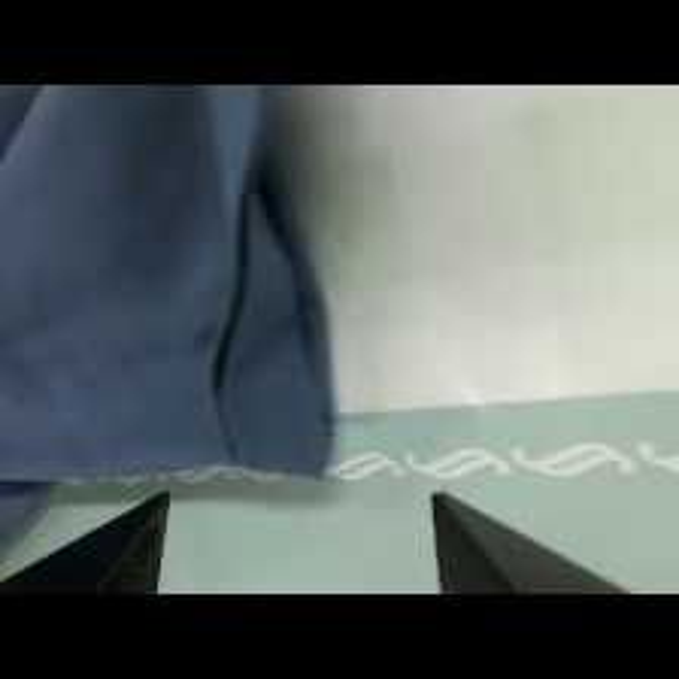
Input: Tell me whether the spot at (474, 565) is closer to the camera than the spot at (665, 456).
A: No
B: Yes
Output: B
Input: Please compute the straight-line distance between the spot at (622, 298) and the spot at (107, 489).
A: 230 millimetres
B: 41 millimetres
C: 129 millimetres
D: 73 millimetres
Output: A
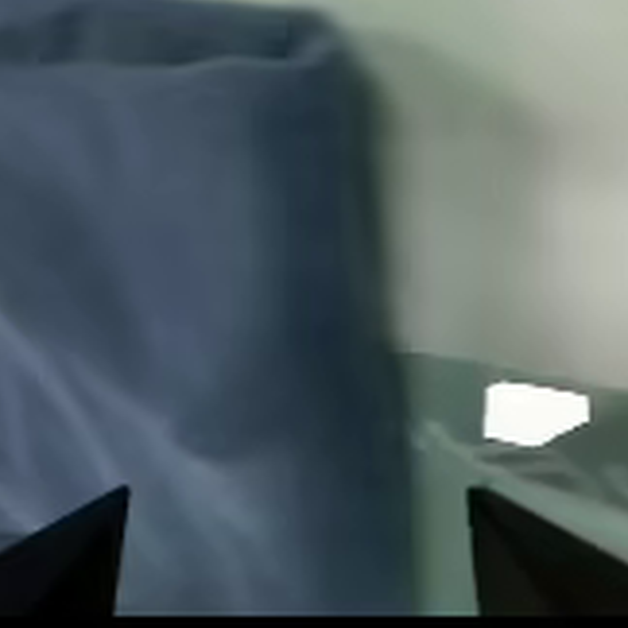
Input: Tell me whether the spot at (521, 389) is closer to the camera than the spot at (416, 494).
A: No
B: Yes
Output: B
Input: Please compute the straight-line distance between the spot at (490, 335) and the spot at (521, 389). Roughly is fine.
Output: 11 millimetres
